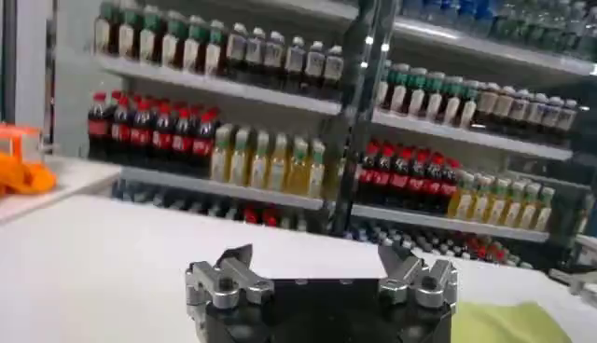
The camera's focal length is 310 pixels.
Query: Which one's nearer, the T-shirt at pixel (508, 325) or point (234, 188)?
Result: Should be the T-shirt at pixel (508, 325).
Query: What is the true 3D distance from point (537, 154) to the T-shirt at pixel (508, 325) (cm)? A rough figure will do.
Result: I'd say 110 cm.
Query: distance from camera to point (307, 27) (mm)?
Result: Approximately 1285 mm.
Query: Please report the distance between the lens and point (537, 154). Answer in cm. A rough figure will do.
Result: Around 125 cm.
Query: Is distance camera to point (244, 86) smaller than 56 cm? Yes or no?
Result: No
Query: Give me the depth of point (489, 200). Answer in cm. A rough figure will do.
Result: Point (489, 200) sits about 126 cm away.
